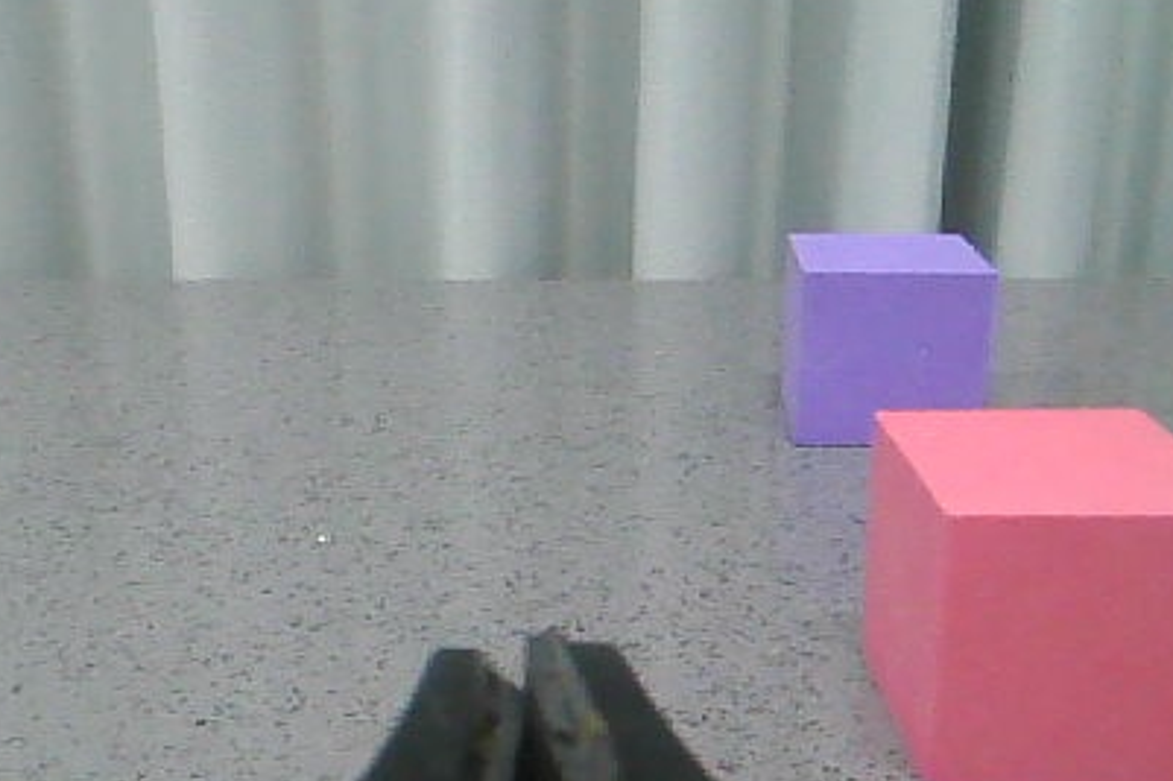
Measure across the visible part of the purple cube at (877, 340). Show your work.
True size ≈ 6.5 cm
Endpoints: (785, 340), (993, 340)
Apparent size = 993 − 785 = 208 px
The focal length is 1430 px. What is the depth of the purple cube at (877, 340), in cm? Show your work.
Distance from the camera = focal length × true size ÷ apparent size = 1430 × 6.5 ÷ 208 = 44.7 cm
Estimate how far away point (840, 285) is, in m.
0.46
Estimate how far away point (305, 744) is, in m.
0.31
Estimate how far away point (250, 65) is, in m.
0.70
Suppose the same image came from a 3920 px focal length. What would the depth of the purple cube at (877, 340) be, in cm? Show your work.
Distance from the camera = focal length × true size ÷ apparent size = 3920 × 6.5 ÷ 208 = 122.5 cm
